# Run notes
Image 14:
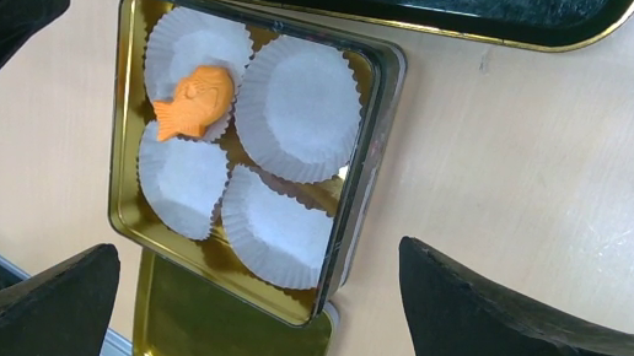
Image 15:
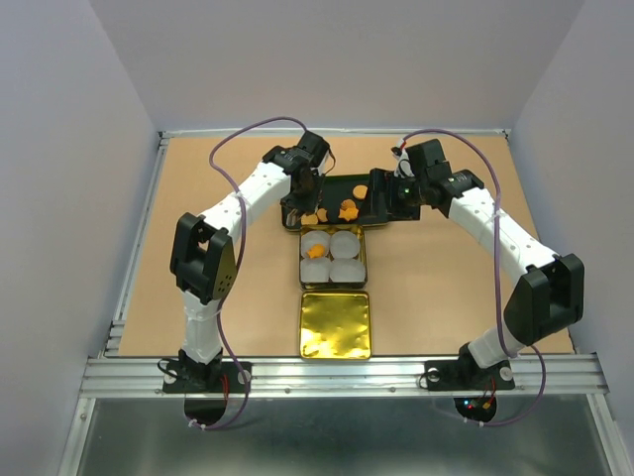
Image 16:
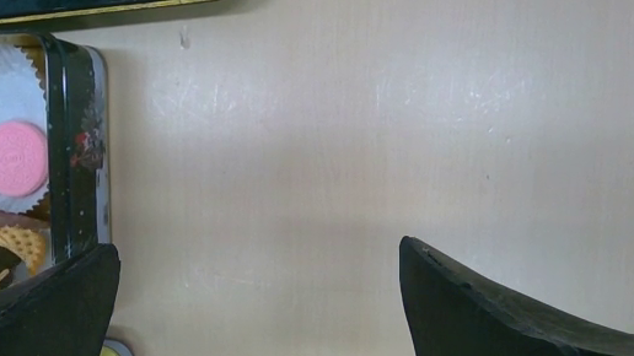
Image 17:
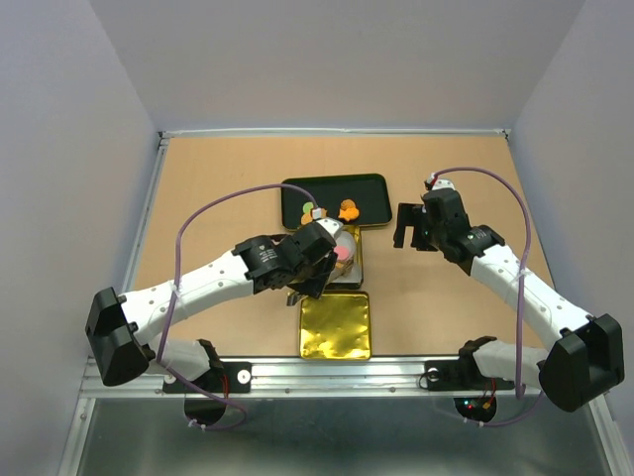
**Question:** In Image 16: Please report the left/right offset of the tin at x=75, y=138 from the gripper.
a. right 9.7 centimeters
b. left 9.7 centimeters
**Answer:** b

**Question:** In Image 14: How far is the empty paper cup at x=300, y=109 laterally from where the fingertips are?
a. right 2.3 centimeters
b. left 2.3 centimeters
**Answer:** a

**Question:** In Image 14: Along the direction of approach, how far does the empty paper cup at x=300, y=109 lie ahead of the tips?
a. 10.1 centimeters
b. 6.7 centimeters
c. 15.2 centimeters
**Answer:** c

